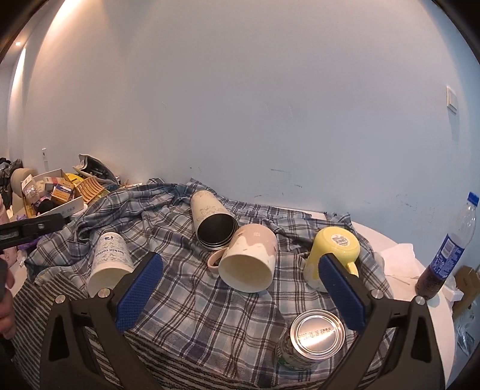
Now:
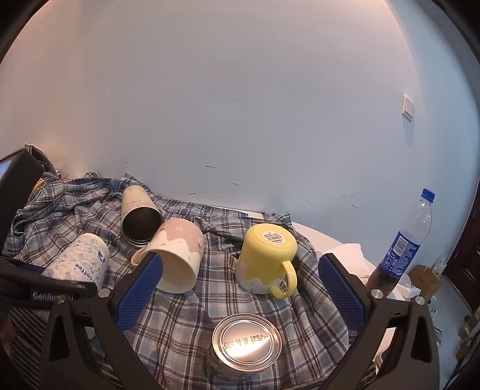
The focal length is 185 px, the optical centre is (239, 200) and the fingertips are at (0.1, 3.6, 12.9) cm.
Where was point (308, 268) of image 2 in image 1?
[367, 269]
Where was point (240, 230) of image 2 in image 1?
[306, 232]
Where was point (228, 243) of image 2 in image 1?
[295, 244]
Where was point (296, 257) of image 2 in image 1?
[358, 258]
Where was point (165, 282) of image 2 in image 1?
[241, 282]
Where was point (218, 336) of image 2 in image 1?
[294, 329]
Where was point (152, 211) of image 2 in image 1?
[227, 217]
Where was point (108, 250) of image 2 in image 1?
[181, 253]
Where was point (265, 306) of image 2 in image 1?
[328, 303]
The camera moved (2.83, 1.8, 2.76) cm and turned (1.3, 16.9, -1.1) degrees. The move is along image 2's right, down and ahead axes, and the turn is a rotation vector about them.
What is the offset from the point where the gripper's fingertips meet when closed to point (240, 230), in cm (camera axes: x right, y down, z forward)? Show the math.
Same point in image 1: (306, 232)
Lens distortion: small
Corrected for the turn = (306, 232) rotated by (-1.3, -16.9, 1.1) degrees = (248, 235)
Parallax in x = 248 − 240 = 8 px, too small to triangulate
Estimated depth ≈ 39.6 cm
Right of the camera = (x − centre x) × depth / focal length = (240 − 239) × 39.6 / 185 = 0.2 cm
Down from the camera = (y − centre y) × depth / focal length = (230 − 200) × 39.6 / 185 = 6.4 cm
Offset = (right, down, depth) − fingertips = (0.2, 6.4, 39.6) − (0.1, 3.6, 12.9) = (0.1, 2.8, 26.7) cm
Would closing now pinch that exact spot? no
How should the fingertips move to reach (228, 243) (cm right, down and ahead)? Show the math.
Same point in image 1: (295, 244)
Lens distortion: too large to triangulate
Estimated depth ≈ 37.8 cm
Right of the camera = (x − centre x) × depth / focal length = (228 − 239) × 37.8 / 185 = -2.2 cm
Down from the camera = (y − centre y) × depth / focal length = (243 − 200) × 37.8 / 185 = 8.8 cm
Offset = (right, down, depth) − fingertips = (-2.2, 8.8, 37.8) − (0.1, 3.6, 12.9) = (-2.3, 5.2, 24.9) cm
Would closing now pinch that exact spot? no
